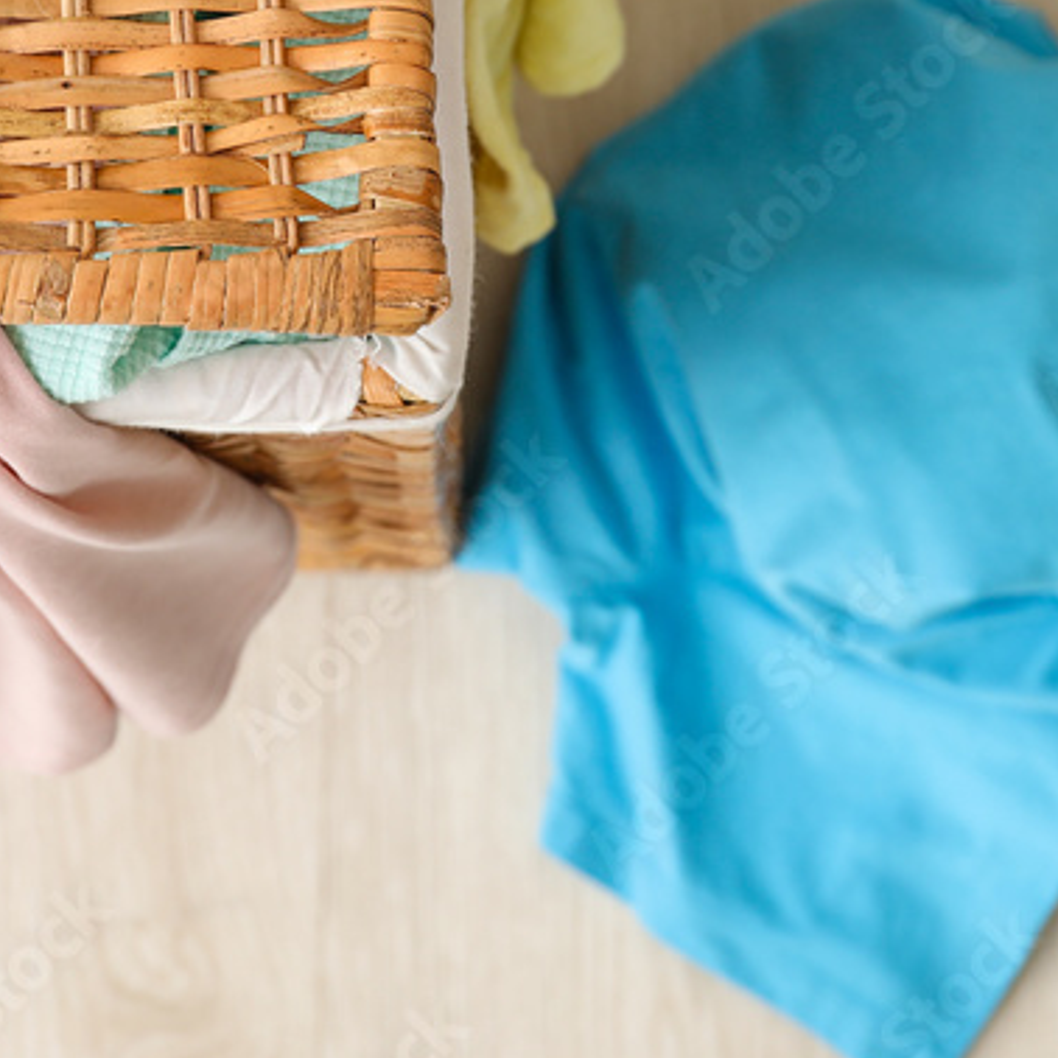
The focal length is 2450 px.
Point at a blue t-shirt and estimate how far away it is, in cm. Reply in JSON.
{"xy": [916, 494], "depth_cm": 93.6}
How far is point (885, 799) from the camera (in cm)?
102.6
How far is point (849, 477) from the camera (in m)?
0.940
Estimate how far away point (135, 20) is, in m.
0.602
